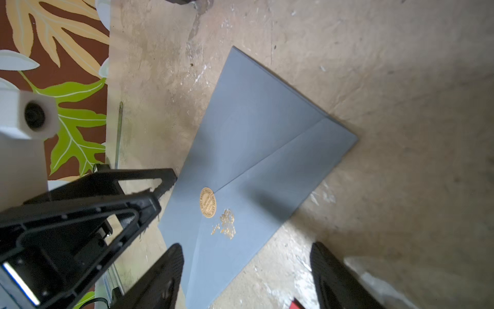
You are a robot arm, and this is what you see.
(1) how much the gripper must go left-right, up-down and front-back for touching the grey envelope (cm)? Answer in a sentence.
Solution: Using the gripper's own axes, the move from the fingertips to the grey envelope is 1.5cm right, 4.2cm up and 4.1cm forward.
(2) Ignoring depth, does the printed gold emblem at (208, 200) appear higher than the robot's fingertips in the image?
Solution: Yes.
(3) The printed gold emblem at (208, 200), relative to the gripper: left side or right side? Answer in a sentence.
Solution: From the hand's current position, the printed gold emblem at (208, 200) is to the left.
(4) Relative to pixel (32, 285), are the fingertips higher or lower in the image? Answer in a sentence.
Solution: The fingertips are higher in the image.
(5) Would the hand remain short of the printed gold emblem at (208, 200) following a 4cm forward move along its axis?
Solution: Yes
